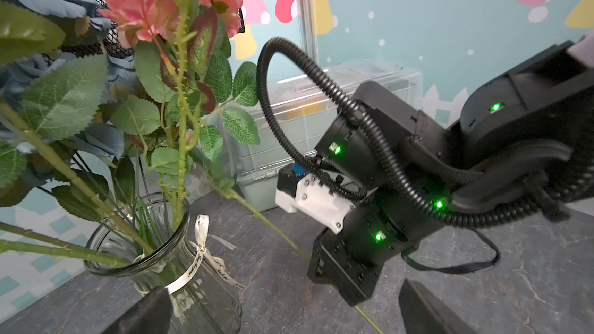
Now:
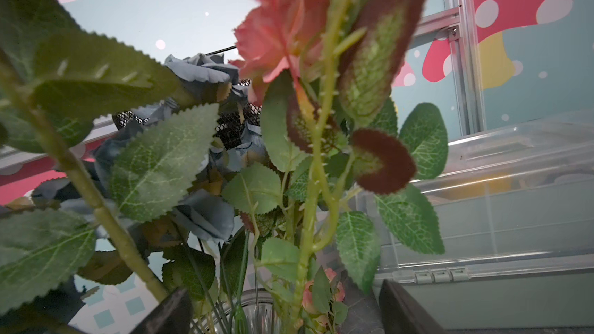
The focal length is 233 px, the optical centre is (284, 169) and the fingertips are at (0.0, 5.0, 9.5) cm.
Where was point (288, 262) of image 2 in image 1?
[172, 162]
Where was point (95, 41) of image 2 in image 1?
[0, 8]
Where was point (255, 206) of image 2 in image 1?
[141, 128]
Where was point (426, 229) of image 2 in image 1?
[251, 132]
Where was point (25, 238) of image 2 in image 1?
out of view
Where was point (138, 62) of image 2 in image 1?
[33, 21]
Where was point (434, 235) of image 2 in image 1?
[255, 135]
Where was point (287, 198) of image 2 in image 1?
[165, 121]
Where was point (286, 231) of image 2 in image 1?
[167, 144]
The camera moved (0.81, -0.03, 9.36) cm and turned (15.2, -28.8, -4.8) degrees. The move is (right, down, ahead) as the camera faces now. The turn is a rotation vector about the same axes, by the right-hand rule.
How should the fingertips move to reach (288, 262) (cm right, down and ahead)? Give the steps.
Match in image 1: (172, 162)
Lens distortion: small, but non-square pixels can throw off triangulation
Depth by eye ~ 13.1 cm
Right of the camera ~ 0.2 cm
Down from the camera ~ 4.9 cm
From the fingertips = (right, down, depth) - fingertips = (0.2, 4.9, 13.1) - (0.0, 5.0, 9.5) = (0.2, -0.1, 3.6) cm
Between the fingers? no
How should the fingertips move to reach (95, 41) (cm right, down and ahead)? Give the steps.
Match in image 1: (0, 8)
Lens distortion: small
Corrected for the turn = (0, 8) rotated by (-15.2, 28.8, 4.8) degrees = (211, 109)
Disparity in x = 211 - 95 = 116 px
Pixels from centre = 211 - 284 = -73 px
Depth = (focal length * move right - pixels from centre * move ahead) / disparity = (233 * 0.81 - (-73) * 9.36) / 116 = (188.73 - (-683.28)) / 116 = 872.01 / 116 = 7.5 cm
Right of the camera ~ -6.1 cm
Down from the camera ~ -3.9 cm
From the fingertips = (right, down, depth) - fingertips = (-6.1, -3.9, 7.5) - (0.0, 5.0, 9.5) = (-6.1, -8.9, -2.0) cm
Between the fingers? no
